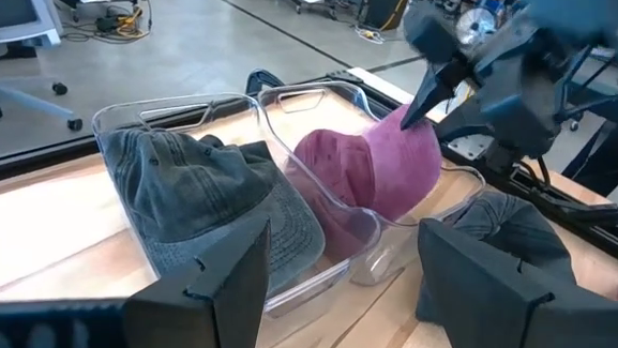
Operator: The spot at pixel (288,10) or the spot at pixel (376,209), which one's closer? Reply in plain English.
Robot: Of the spot at pixel (376,209) and the spot at pixel (288,10), the camera is closer to the spot at pixel (376,209).
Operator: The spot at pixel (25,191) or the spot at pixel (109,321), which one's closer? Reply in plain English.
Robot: Of the spot at pixel (109,321) and the spot at pixel (25,191), the camera is closer to the spot at pixel (109,321).
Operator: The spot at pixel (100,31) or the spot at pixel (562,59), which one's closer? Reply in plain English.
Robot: Of the spot at pixel (562,59) and the spot at pixel (100,31), the camera is closer to the spot at pixel (562,59).
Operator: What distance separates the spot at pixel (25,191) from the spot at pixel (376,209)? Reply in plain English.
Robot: A straight line from the spot at pixel (25,191) to the spot at pixel (376,209) would be 37.3 centimetres long.
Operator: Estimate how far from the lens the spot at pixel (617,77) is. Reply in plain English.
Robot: The spot at pixel (617,77) sits 73.8 centimetres from the camera.
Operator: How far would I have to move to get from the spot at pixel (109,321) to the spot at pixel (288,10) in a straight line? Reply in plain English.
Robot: The distance of the spot at pixel (109,321) from the spot at pixel (288,10) is about 466.2 centimetres.
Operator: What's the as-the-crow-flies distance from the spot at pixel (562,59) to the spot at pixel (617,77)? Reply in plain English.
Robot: The distance from the spot at pixel (562,59) to the spot at pixel (617,77) is 68.2 centimetres.
